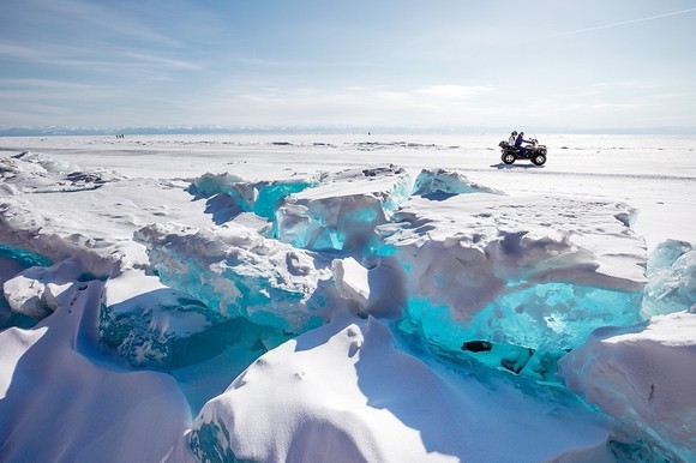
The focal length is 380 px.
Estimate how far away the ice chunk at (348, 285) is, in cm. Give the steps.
Opposite edges: (352, 257), (359, 313)
Real span ≈ 38.9 cm
Apparent span = √((359 - 352)² + (313 - 257)²) = 56 px
Distance from the camera = focal length · real span / apparent span = 380 · 38.9 / 56 = 264.0 cm
